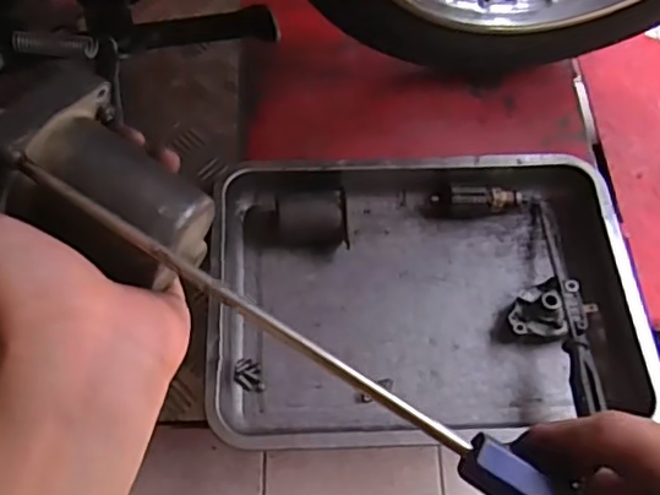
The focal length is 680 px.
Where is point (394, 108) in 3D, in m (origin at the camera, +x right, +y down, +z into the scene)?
(0.073, -0.157, 0.779)

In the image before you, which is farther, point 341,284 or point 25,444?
point 341,284

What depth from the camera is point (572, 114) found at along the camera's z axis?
31.01 inches

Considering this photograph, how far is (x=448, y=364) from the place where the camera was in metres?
0.65

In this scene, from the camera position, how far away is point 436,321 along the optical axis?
2.184 feet

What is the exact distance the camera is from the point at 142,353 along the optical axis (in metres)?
0.23

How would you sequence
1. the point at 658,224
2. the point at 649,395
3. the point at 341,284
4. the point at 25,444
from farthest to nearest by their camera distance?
the point at 658,224
the point at 341,284
the point at 649,395
the point at 25,444

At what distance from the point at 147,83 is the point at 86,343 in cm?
63.3

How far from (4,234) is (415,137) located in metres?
0.58

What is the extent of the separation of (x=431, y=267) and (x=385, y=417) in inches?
6.44

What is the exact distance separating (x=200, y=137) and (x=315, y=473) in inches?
15.76

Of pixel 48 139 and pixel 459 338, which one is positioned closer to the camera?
pixel 48 139

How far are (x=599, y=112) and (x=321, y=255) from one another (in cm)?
36.9

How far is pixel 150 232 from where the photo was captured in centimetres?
25.2

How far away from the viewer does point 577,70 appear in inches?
32.58

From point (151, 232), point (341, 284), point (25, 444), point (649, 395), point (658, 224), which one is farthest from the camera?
point (658, 224)

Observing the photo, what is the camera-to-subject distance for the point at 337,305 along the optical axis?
0.67m

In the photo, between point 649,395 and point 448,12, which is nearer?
point 649,395

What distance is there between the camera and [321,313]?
2.191 ft

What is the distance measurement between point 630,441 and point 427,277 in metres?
0.47

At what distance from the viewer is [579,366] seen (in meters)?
0.60

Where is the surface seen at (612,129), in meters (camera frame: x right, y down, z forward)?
(0.319, -0.133, 0.793)

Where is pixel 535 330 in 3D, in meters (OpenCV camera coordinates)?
(0.190, 0.076, 0.645)
